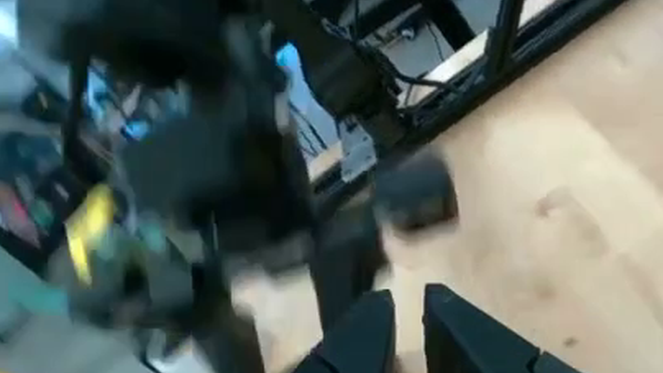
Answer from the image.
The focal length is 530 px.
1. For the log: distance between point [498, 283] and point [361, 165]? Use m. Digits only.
0.299
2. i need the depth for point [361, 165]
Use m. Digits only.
0.674
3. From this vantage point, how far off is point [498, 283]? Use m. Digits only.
0.408
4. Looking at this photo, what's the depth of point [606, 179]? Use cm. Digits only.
40.4
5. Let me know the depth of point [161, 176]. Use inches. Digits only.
8.0
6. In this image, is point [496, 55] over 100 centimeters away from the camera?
no
